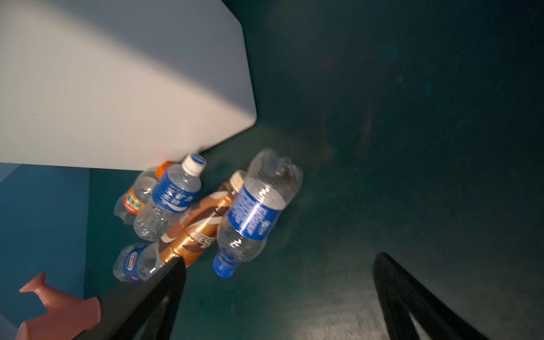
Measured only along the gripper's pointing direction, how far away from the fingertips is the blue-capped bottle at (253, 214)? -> The blue-capped bottle at (253, 214) is 99 mm ahead.
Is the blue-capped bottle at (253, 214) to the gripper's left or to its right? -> Easy: left.
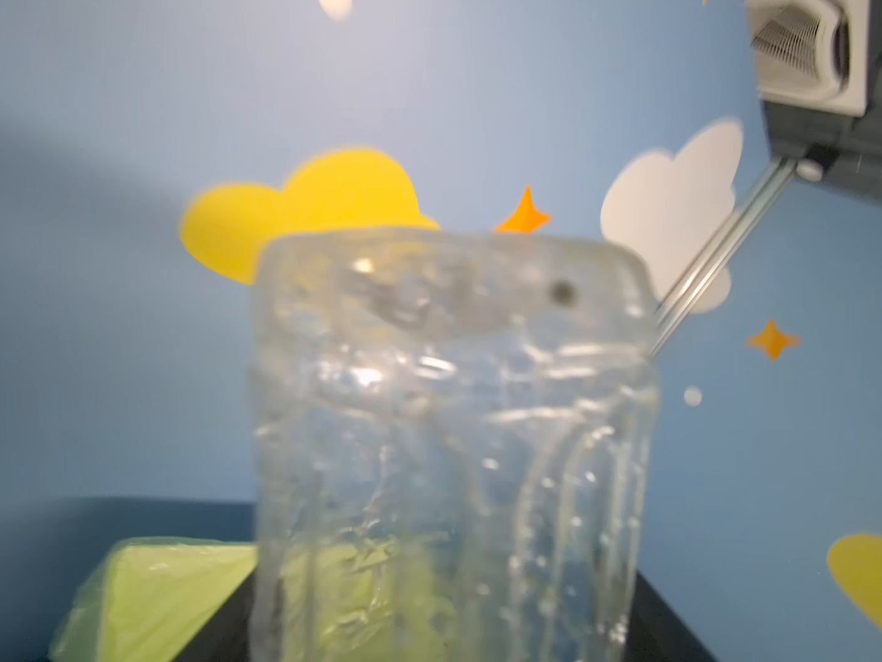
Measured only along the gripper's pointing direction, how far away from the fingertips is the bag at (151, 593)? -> The bag at (151, 593) is 111 mm ahead.
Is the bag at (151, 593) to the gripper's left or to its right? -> Easy: left.
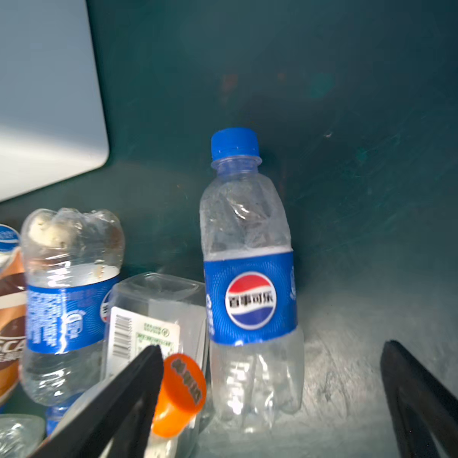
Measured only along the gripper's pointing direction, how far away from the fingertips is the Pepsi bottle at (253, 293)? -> The Pepsi bottle at (253, 293) is 40 mm ahead.
